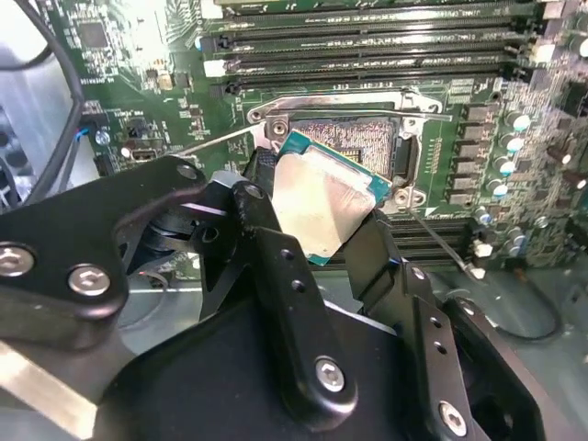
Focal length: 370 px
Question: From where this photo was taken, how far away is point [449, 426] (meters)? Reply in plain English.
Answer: The z-distance from the camera to point [449, 426] is 0.064 meters.

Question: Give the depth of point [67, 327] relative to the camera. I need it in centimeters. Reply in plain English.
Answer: The estimated depth of point [67, 327] from the camera is 5.5 centimeters.

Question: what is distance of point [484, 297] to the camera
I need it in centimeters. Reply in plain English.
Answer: Point [484, 297] has a depth from the camera of 24.0 centimeters.

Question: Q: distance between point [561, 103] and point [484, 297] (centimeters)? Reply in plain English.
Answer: Taking depth into account, point [561, 103] and point [484, 297] are 12.4 centimeters apart.

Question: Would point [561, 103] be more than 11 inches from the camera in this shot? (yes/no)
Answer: No

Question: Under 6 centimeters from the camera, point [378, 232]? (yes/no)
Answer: No

